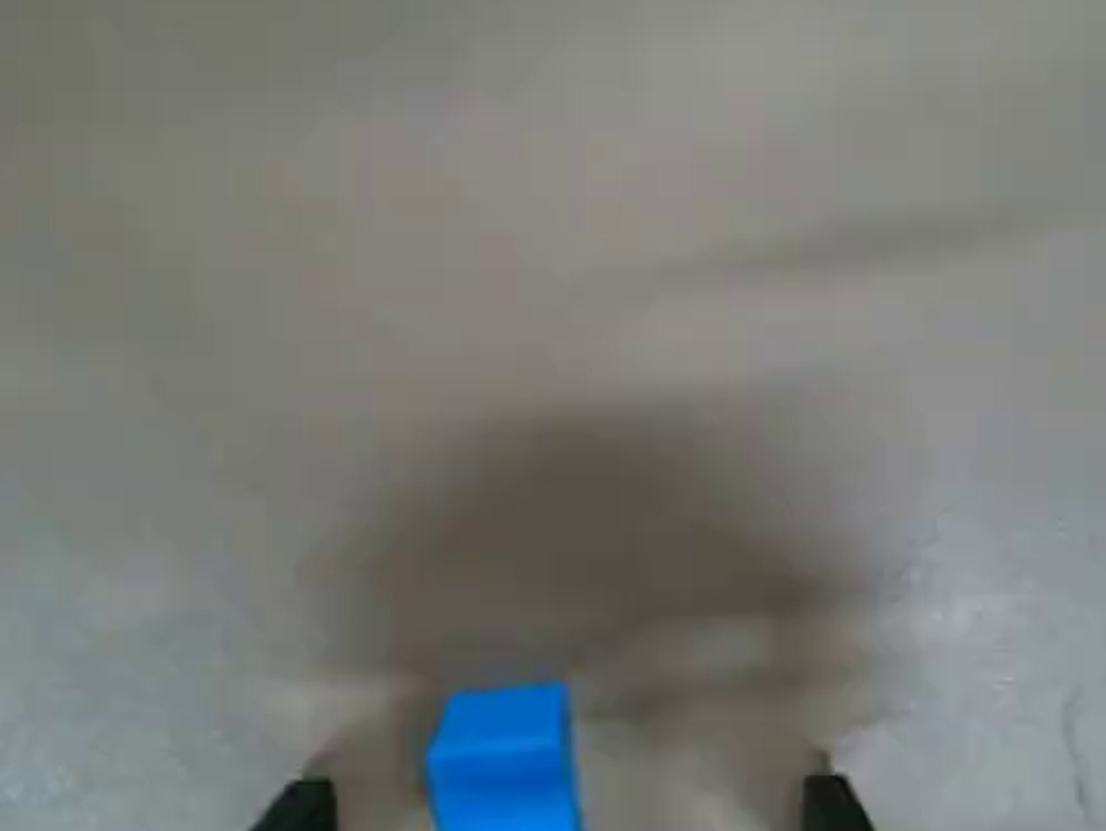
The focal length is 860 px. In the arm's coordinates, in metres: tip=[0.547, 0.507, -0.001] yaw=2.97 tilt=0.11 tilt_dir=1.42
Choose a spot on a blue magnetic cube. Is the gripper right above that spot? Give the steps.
Blue magnetic cube: at (500, 749)
Spot straight below the gripper: (577, 787)
Error right in the image ≈ -0.008 m
Error up in the image ≈ 0.025 m
Image right, in the arm's axes = (cos(yaw), sin(yaw)) = (cos(2.97), sin(2.97)) = (-0.985, 0.171)
Image up, in the arm's axes = (-sin(yaw), cos(yaw)) = (-0.171, -0.985)
Move = error right * image right + error up * image up = -0.008 * (-0.985, 0.171) + 0.025 * (-0.171, -0.985) = (0.004, -0.026) m
Goal = tip + move = (0.547, 0.507) + (0.004, -0.026) = (0.551, 0.481) m
Distance to move = sqrt(0.004^2 + (-0.026)^2) = 0.026 m
Lined up (within 0.02 m)? 0.026 >= 0.02, so no
